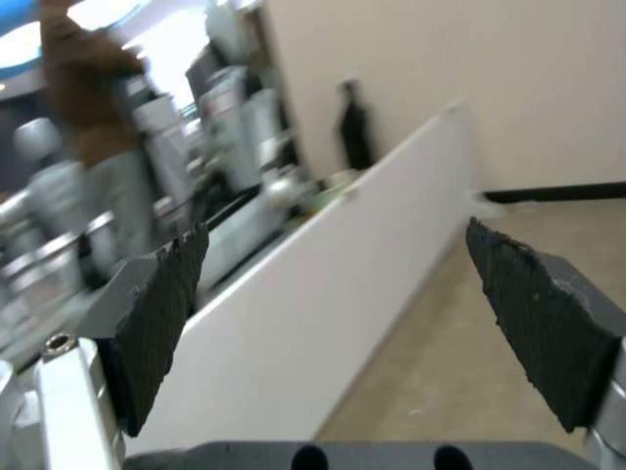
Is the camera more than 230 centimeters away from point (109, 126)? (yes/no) No
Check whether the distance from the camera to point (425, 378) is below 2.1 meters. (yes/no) Yes
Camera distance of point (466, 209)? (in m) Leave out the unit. 1.427
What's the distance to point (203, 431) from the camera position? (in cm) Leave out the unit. 66.1
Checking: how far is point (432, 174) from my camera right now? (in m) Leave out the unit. 1.233
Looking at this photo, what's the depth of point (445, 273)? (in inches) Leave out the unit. 49.2
